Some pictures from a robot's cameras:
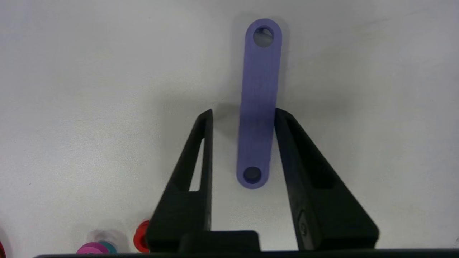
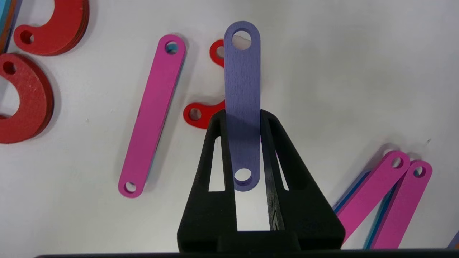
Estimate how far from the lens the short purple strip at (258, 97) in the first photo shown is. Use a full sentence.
The short purple strip at (258, 97) in the first photo shown sits 112 millimetres from the camera.
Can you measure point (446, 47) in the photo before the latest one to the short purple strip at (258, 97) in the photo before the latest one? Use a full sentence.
The 3D distance between point (446, 47) in the photo before the latest one and the short purple strip at (258, 97) in the photo before the latest one comes to 97 millimetres.
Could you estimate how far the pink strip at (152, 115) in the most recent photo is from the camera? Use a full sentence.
Looking through the camera, the pink strip at (152, 115) in the most recent photo is about 174 millimetres away.
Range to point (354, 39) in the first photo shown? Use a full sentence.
Point (354, 39) in the first photo shown is at a depth of 116 millimetres.
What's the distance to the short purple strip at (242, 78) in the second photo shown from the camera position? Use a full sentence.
The short purple strip at (242, 78) in the second photo shown is at a depth of 123 millimetres.
